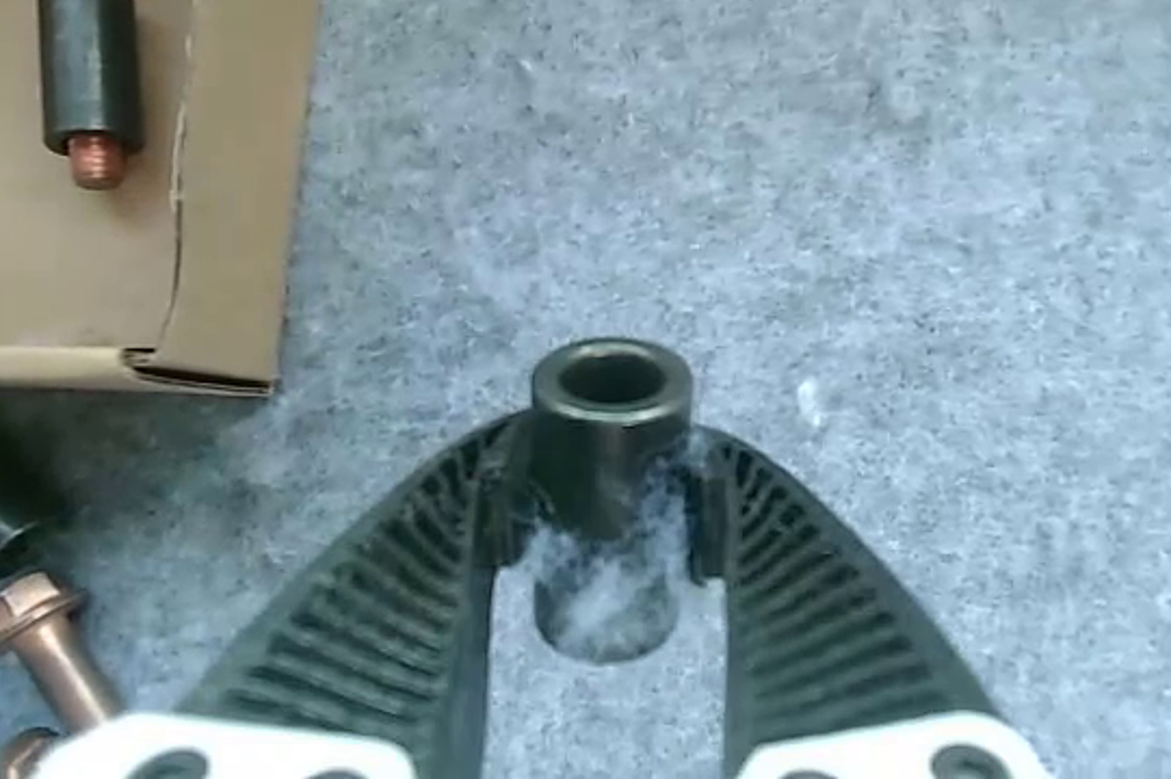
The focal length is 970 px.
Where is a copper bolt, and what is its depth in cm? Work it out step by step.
Position in the image: (24, 622)
Edge pixels: (17, 580), (61, 718)
Span in pixels = √((61 - 17)² + (718 - 580)²) = 145 px
Actual span ≈ 2.8 cm
Depth = focal length × actual span / span in pixels = 970 × 2.8 / 145 = 18.7 cm
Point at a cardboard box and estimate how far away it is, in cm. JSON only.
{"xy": [141, 286], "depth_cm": 20.7}
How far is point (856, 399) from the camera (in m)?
0.199
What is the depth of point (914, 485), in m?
0.195
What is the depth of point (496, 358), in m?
0.203
